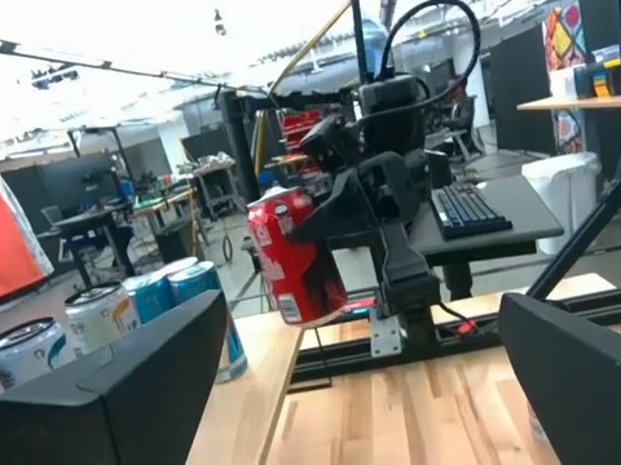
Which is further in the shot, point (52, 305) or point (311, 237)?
point (52, 305)

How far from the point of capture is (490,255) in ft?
3.051

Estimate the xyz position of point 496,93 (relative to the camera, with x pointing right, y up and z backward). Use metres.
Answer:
(2.092, 1.565, -4.632)

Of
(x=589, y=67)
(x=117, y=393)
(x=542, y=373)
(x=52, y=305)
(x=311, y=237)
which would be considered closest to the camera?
(x=117, y=393)

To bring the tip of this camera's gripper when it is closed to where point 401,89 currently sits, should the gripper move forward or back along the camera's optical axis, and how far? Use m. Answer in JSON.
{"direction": "forward", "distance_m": 0.320}

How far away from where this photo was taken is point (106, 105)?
501.8 cm

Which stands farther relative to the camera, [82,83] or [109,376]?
[82,83]

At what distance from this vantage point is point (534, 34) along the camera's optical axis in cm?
378.7

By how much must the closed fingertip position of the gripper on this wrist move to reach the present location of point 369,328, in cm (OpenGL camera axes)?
(9.9, -16.4, -68.5)

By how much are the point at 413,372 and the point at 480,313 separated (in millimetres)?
190

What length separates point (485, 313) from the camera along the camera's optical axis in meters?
0.740

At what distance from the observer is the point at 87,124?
496.9cm

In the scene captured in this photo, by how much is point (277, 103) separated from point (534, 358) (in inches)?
45.57

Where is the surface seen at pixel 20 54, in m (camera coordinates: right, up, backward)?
(-2.225, 1.365, -3.280)

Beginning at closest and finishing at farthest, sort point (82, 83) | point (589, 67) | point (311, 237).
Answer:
point (311, 237) → point (589, 67) → point (82, 83)

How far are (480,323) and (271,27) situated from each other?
4592mm

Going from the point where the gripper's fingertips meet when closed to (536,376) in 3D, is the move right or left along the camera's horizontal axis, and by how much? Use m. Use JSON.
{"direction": "right", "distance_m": 0.035}

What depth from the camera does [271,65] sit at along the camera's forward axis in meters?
4.725

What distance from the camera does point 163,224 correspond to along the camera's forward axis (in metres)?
4.658

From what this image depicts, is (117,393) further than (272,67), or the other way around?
(272,67)

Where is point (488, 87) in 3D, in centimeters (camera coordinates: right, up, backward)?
(208.2, 170.1, -481.4)

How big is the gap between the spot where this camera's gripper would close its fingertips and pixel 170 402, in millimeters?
52

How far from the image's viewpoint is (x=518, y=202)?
110.2 cm

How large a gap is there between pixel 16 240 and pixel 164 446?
17.523 ft

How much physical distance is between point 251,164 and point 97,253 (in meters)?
3.629

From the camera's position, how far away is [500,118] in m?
4.612

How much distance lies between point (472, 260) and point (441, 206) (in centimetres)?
25.2
